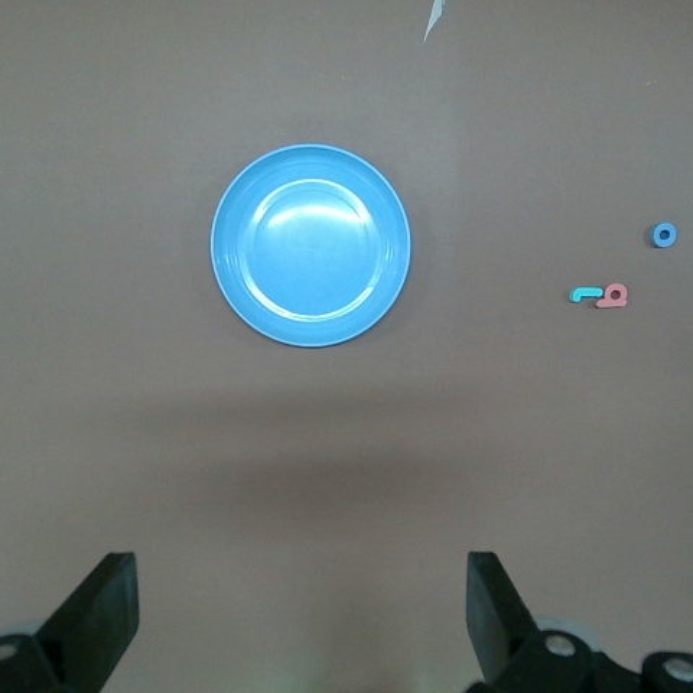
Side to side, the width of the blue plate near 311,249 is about 0.197 meters.
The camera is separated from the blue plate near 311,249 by 0.573 meters.
